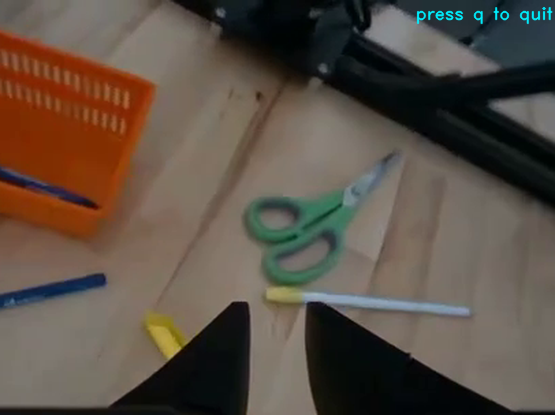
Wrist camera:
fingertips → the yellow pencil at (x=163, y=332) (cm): 18.3
